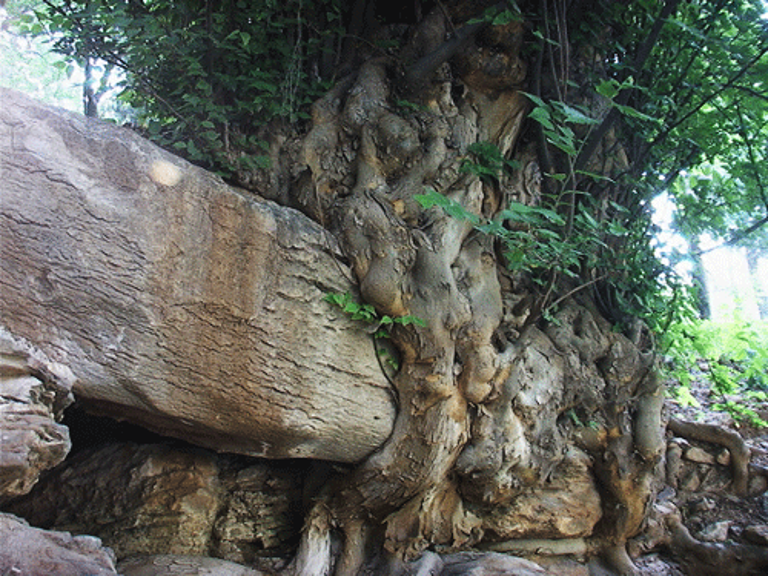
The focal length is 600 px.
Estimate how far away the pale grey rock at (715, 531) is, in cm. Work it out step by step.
Opposite edges: (696, 534), (728, 532)
True size ≈ 23.4 cm
Apparent size = √((728 − 696)² + (534 − 532)²) = 32 px
Depth = focal length × true size / apparent size = 600 × 23.4 / 32 = 438.8 cm
